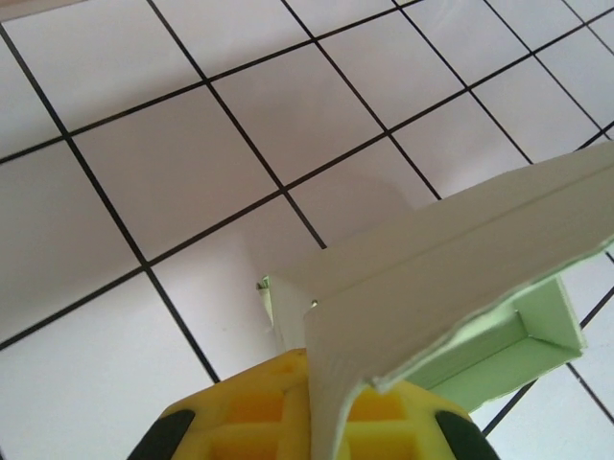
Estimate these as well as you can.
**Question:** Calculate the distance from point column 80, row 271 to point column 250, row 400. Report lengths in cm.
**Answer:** 18.5

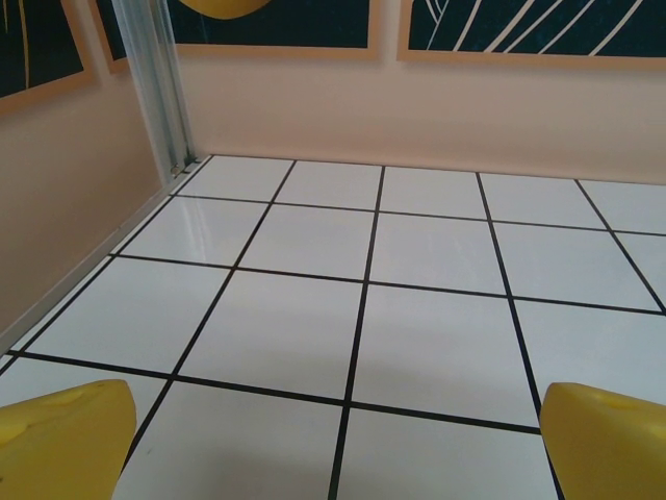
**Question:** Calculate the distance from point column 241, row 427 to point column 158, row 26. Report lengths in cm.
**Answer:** 42.3

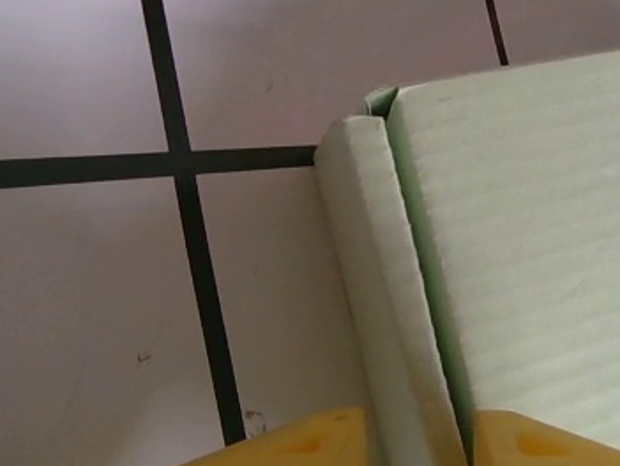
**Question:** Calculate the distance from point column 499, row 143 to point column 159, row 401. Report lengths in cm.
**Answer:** 6.3

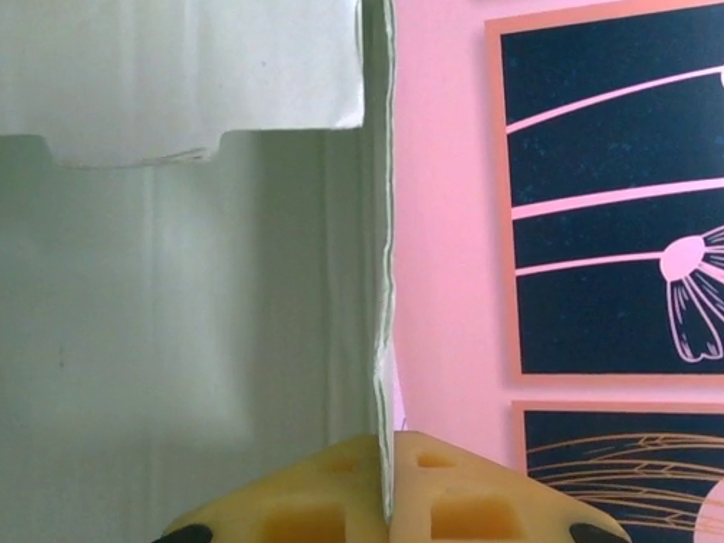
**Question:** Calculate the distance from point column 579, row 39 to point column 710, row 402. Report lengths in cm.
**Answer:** 34.6

